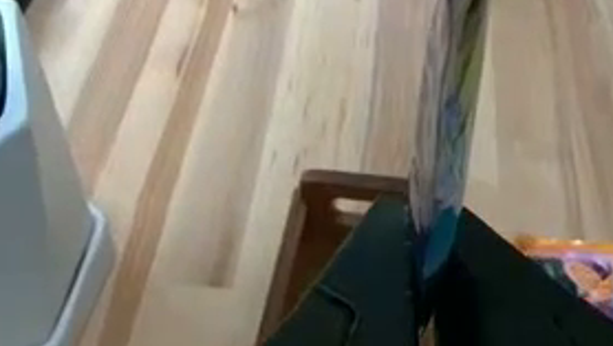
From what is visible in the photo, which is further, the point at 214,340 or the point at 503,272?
the point at 214,340

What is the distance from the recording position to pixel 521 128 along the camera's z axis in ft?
1.35

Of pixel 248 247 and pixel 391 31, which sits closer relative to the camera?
pixel 248 247

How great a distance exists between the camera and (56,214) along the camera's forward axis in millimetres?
307

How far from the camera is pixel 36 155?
0.884ft

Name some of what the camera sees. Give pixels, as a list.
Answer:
- dark tea packet [459,3]

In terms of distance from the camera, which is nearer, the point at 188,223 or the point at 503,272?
the point at 503,272

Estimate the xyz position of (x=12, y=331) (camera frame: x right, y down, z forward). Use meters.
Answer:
(-0.122, 0.066, 0.317)

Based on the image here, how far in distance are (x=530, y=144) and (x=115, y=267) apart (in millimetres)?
236

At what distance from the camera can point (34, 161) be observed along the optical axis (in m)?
0.27

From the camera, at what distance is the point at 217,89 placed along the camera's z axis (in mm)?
451

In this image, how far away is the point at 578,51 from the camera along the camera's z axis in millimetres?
447

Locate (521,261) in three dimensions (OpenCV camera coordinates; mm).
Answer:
(25, 10, 83)

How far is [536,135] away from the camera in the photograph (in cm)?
40.9

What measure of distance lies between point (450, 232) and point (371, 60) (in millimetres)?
379

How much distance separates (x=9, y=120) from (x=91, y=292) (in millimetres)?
129

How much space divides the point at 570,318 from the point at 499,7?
0.44 m

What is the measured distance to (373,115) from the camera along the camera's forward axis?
0.43 m
